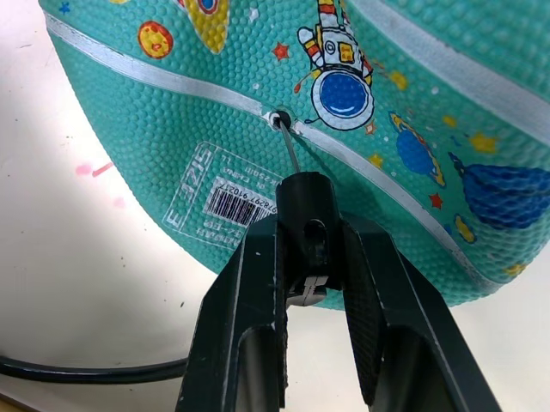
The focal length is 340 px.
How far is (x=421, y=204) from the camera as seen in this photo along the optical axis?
9.9 cm

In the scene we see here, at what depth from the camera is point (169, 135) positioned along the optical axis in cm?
10.9

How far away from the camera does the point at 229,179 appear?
11.8cm

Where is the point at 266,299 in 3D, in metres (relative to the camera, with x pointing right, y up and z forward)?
(-0.002, -0.018, 0.062)

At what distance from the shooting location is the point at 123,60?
0.318 feet

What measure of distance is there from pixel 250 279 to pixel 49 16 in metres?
0.097

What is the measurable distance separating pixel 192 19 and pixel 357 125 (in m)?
0.057

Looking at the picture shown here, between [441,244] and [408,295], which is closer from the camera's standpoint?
[408,295]

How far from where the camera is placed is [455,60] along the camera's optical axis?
0.204 ft

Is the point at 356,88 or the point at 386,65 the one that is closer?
the point at 386,65

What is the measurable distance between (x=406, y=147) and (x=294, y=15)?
5.0 cm

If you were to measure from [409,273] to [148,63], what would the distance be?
0.090 metres

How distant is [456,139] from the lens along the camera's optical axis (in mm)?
71

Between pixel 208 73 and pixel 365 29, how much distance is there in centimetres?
5.4

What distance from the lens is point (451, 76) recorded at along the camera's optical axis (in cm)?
6.4

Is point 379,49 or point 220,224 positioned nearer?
point 379,49

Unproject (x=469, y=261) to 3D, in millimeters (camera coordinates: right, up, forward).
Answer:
(54, -16, 92)

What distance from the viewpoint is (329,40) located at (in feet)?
0.320

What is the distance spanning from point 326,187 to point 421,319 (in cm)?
4.8

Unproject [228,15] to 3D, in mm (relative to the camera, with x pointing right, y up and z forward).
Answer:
(-14, 55, 97)

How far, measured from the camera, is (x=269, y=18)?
98 millimetres
